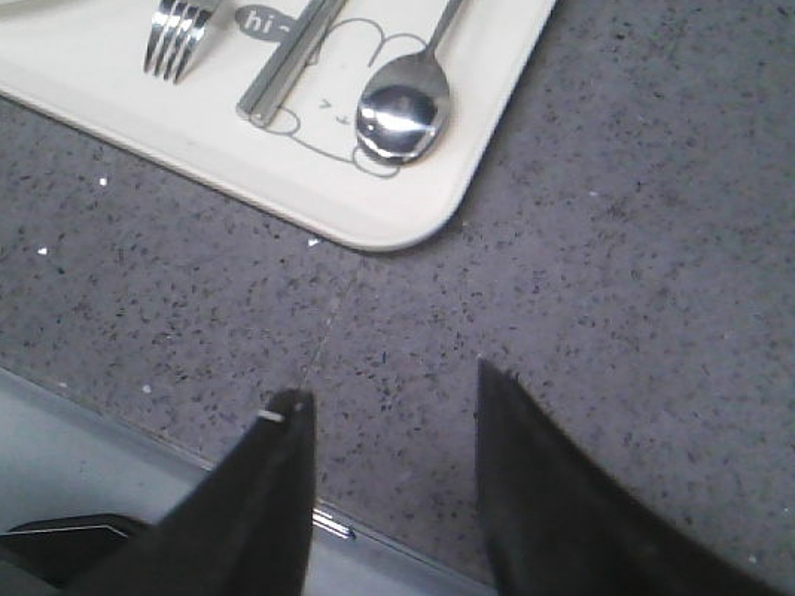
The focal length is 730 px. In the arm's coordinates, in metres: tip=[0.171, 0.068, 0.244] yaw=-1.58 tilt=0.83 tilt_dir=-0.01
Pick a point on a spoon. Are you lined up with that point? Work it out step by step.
Spoon: pixel (405, 106)
Spot straight below the gripper: (409, 528)
Offset right in the image ≈ 0.004 m
Offset up in the image ≈ 0.157 m
Image right, in the arm's axes = (cos(yaw), sin(yaw)) = (cos(-1.58), sin(-1.58)) = (-0.009, -1.000)
Image up, in the arm's axes = (-sin(yaw), cos(yaw)) = (1.000, -0.009)
Move = offset right × image right + offset up × image up = 0.004 × (-0.009, -1.000) + 0.157 × (1.000, -0.009) = (0.157, -0.005) m
Target = tip + move = (0.171, 0.068) + (0.157, -0.005) = (0.328, 0.063) m
Length of the move = √(0.157² + (-0.005)²) = 0.157 m
Lined up (within 0.02 m)? 0.157 ≥ 0.02, so no
